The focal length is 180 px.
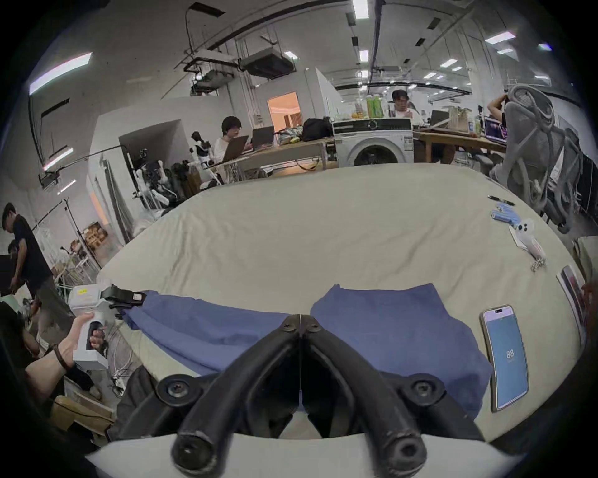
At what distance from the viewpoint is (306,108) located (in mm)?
4896

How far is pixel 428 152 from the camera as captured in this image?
0.985 meters

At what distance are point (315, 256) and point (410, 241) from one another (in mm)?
201

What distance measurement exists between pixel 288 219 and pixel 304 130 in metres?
1.018

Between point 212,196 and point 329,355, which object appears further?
point 212,196

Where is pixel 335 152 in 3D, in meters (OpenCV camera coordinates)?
(0.278, -0.663, 1.233)

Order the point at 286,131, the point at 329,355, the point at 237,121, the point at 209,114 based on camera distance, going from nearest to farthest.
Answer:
the point at 329,355
the point at 286,131
the point at 237,121
the point at 209,114

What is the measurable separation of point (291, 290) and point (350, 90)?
28.032 feet

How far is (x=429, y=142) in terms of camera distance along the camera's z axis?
3.061 feet

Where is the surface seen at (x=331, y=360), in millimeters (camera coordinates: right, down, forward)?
(15, 54, 67)

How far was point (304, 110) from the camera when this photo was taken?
495.8 centimetres

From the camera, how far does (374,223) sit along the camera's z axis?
1.293 feet

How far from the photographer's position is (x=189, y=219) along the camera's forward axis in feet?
2.409

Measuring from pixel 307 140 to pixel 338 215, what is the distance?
3.208 ft

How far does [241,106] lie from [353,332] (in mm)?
6804

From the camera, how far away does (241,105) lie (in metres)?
4.695

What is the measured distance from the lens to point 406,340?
16.2cm

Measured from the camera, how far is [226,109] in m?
4.737

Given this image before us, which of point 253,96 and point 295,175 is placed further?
point 253,96

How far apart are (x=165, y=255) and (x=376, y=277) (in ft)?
2.037

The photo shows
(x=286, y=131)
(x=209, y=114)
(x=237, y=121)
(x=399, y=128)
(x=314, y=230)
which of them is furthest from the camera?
(x=209, y=114)

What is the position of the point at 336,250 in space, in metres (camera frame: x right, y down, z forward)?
(0.075, 0.022, 0.347)

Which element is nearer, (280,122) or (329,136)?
(329,136)
